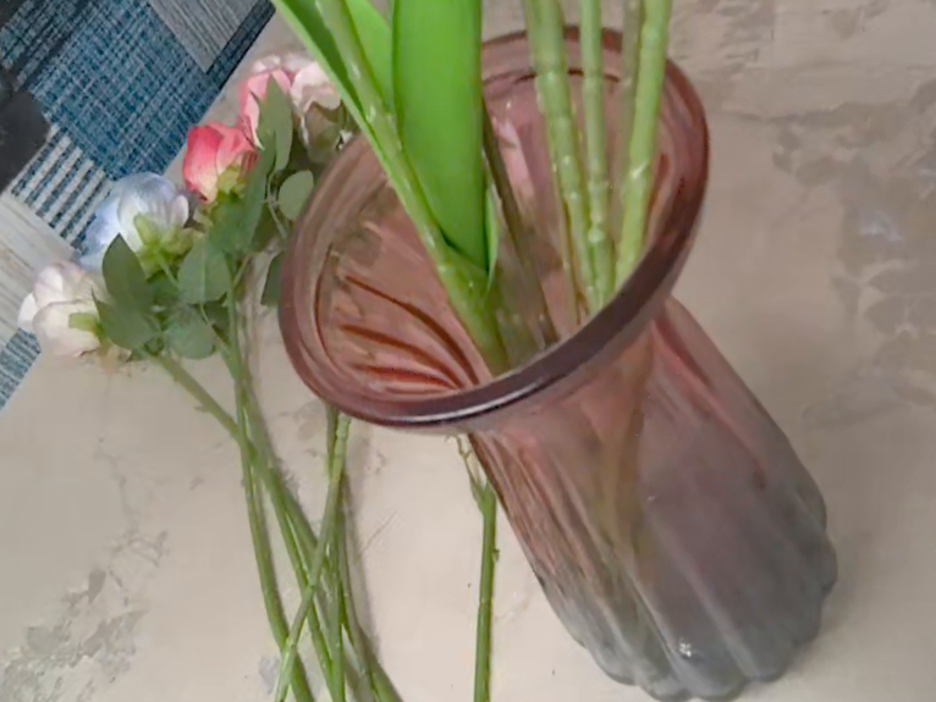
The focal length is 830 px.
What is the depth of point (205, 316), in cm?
55.3
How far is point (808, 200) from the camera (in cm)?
39.0
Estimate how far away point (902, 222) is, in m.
0.36
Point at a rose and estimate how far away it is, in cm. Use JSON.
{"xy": [60, 307], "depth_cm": 58.6}
